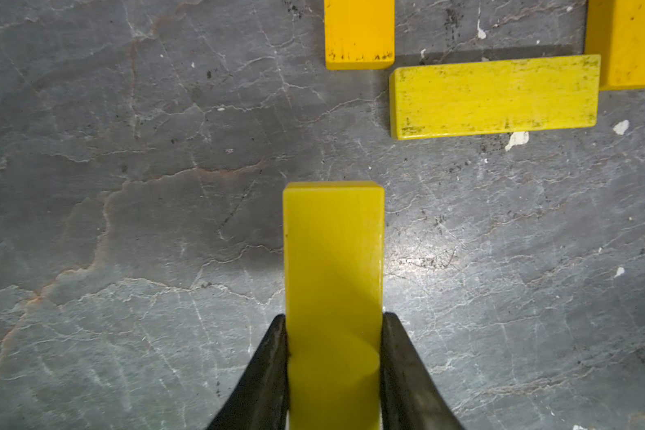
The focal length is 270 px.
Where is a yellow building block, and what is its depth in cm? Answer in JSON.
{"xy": [452, 100], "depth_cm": 11.9}
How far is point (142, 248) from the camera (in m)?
0.140
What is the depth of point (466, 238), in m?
0.142
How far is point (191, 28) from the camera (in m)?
0.126
